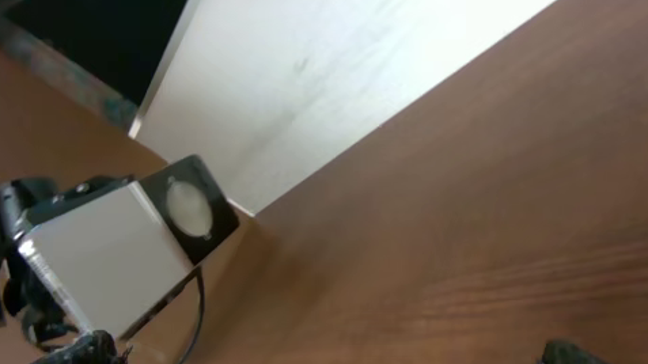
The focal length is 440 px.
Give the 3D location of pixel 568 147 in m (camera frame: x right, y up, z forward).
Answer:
(0.199, 0.028, 0.354)

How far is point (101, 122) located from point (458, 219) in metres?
0.970

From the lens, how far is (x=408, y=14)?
62.0 centimetres

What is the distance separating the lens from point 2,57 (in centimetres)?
104.6

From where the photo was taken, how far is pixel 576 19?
0.469 meters

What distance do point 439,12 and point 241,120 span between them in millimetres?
472

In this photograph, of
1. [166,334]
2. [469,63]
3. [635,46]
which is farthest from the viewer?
[166,334]

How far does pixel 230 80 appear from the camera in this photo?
854 millimetres

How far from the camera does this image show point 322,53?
726 mm

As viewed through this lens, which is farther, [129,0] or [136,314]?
[129,0]

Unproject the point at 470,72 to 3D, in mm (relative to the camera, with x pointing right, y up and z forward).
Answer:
(204, 151, 611)

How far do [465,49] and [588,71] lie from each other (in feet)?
0.818

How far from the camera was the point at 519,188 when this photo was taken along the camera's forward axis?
1.224 ft

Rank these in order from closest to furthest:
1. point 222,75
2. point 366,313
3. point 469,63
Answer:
point 366,313 → point 469,63 → point 222,75

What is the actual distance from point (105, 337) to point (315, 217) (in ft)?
2.202

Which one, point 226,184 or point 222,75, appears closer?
point 222,75

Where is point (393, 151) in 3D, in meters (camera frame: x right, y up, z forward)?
(0.104, 0.045, 0.660)

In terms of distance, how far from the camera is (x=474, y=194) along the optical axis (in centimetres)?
42.2

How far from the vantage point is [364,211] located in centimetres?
61.6

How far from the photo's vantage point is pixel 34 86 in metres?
1.045

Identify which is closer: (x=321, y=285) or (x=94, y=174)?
(x=321, y=285)

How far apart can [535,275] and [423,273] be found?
0.123m

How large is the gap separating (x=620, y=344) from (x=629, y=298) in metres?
0.028
